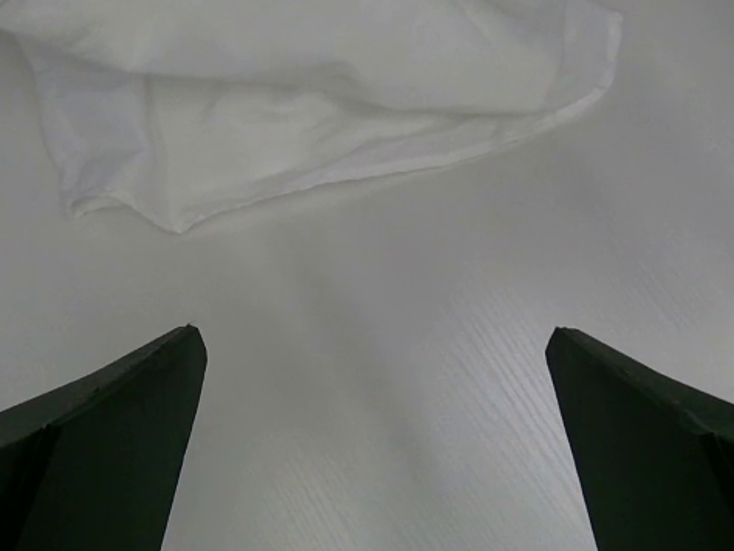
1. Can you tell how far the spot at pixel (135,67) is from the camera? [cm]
33.0
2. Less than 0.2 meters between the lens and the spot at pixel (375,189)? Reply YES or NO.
NO
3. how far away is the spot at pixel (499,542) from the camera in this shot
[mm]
331
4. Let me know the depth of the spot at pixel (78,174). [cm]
37.6
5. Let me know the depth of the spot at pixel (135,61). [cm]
32.8
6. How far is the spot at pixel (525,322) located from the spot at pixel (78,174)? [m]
0.287
